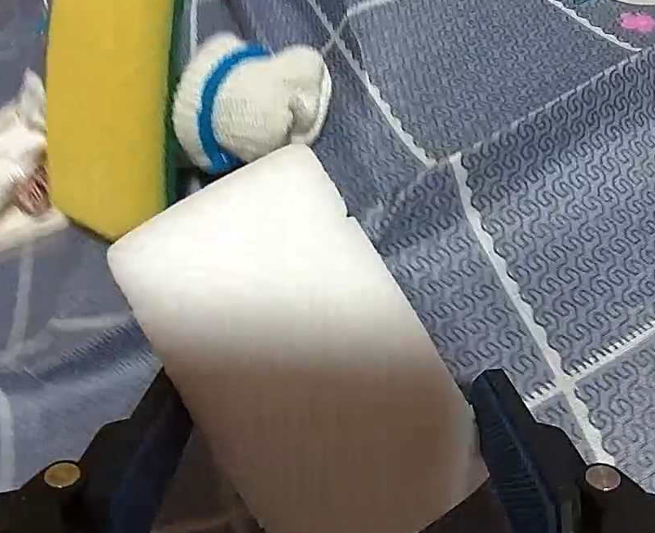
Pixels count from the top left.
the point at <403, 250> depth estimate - 156 mm
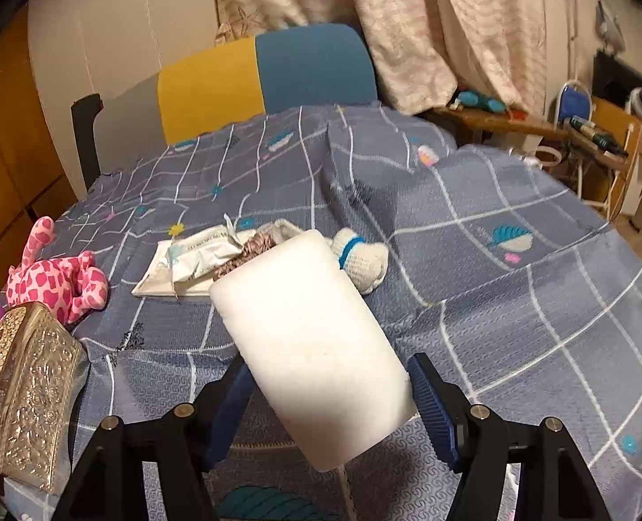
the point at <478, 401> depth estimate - 147 mm
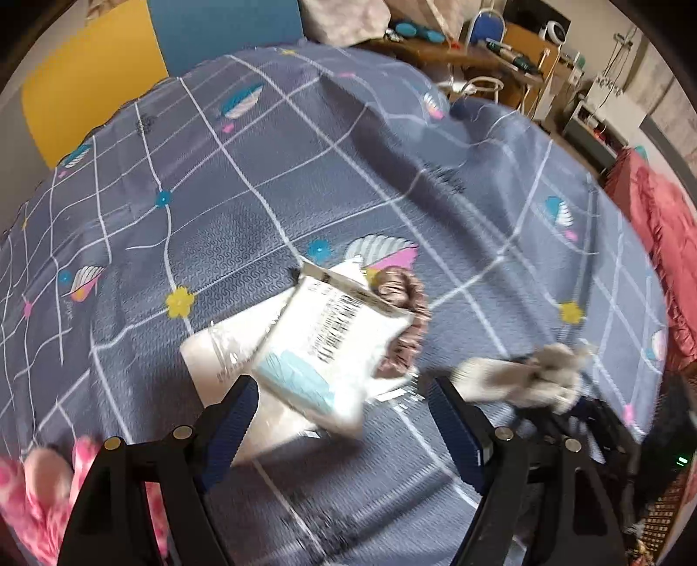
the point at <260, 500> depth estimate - 143 mm
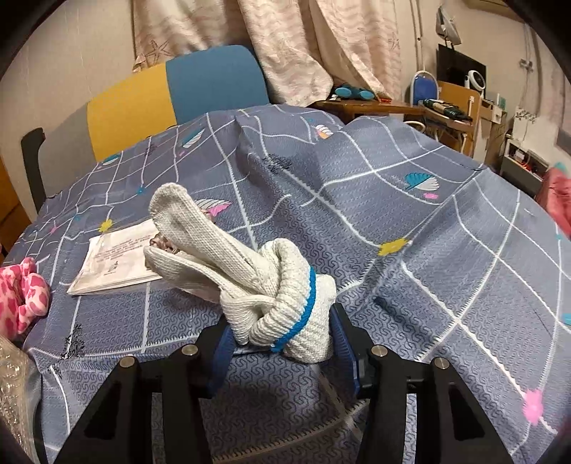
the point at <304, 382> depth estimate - 101 mm
